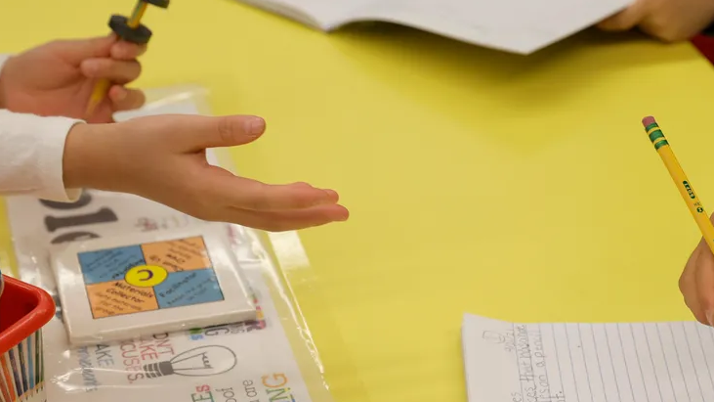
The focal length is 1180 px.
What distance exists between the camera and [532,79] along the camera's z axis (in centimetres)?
102

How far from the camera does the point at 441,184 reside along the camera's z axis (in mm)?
883

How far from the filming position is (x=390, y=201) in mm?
868

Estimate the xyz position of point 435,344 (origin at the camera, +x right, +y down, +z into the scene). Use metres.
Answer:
(0.05, 0.09, 0.73)

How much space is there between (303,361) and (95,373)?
122 millimetres

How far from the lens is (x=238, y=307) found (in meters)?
0.75

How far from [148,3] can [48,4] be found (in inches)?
10.6

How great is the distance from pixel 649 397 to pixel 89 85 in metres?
0.51

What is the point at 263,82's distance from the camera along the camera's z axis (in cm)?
102

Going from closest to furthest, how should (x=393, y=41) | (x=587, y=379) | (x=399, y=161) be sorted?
(x=587, y=379) → (x=399, y=161) → (x=393, y=41)

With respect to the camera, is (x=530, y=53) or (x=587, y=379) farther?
(x=530, y=53)

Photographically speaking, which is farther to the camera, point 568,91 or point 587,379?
point 568,91

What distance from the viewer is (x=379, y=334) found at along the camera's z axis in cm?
74

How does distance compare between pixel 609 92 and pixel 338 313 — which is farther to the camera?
pixel 609 92

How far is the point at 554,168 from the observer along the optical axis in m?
0.90

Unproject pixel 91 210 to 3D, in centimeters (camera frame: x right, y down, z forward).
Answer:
(-19, 1, 86)

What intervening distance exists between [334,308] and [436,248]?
0.09 meters

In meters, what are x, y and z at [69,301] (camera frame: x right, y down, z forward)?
(-0.18, 0.06, 0.75)

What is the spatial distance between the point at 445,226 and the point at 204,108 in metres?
0.26

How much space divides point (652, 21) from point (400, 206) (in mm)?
358

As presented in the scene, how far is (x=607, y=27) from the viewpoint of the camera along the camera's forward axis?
1.09 metres

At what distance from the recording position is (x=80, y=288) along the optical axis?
76cm

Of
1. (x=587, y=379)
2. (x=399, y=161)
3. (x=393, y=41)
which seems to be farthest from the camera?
(x=393, y=41)
